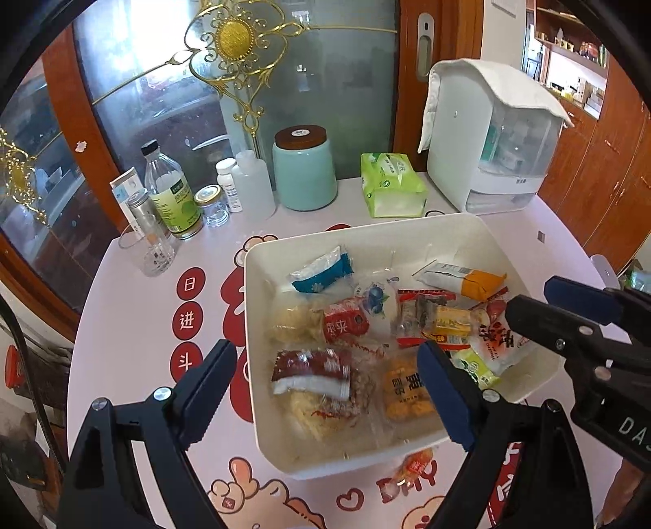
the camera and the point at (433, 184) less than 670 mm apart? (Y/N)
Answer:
Y
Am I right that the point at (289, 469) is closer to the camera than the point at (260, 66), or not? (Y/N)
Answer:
Y
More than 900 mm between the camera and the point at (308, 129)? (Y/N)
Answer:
N
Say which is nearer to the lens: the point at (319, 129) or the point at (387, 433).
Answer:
the point at (387, 433)
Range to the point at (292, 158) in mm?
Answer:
around 359 mm
